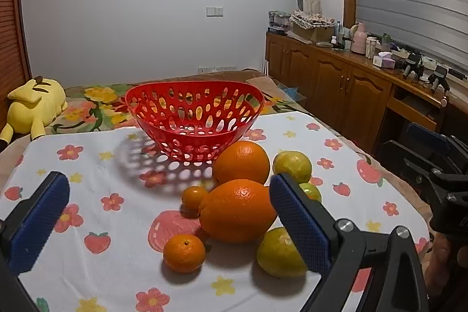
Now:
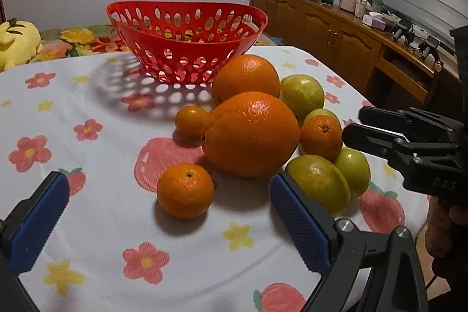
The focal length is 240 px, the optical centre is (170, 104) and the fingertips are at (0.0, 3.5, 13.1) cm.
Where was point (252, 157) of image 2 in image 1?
[234, 231]
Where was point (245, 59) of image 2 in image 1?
[239, 147]
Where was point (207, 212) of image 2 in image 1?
[201, 268]
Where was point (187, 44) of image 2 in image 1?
[192, 136]
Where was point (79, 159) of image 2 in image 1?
[105, 224]
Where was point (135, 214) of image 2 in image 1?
[146, 267]
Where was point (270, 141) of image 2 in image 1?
[248, 220]
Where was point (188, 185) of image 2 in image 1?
[184, 250]
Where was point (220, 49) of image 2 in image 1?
[220, 138]
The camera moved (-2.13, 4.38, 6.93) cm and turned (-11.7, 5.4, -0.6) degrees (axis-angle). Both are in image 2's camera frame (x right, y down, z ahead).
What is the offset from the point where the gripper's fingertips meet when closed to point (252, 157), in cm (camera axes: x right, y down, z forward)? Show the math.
Same point in image 1: (234, 231)
Lens distortion: too large to triangulate
Depth by eye ≈ 18.0 cm
Right of the camera ≈ 6.5 cm
Down from the camera ≈ 4.2 cm
Offset = (right, down, depth) - fingertips = (6.5, 4.2, 18.0) - (0.0, 3.5, 13.1) = (6.5, 0.7, 4.9) cm
Would closing now pinch that exact spot? no
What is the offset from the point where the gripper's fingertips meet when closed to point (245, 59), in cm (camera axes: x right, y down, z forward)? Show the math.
Same point in image 1: (239, 147)
Lens distortion: too large to triangulate
Depth by eye ≈ 25.6 cm
Right of the camera ≈ 8.4 cm
Down from the camera ≈ -5.1 cm
Offset = (right, down, depth) - fingertips = (8.4, -5.1, 25.6) - (0.0, 3.5, 13.1) = (8.4, -8.6, 12.5) cm
Would closing now pinch that exact spot? no
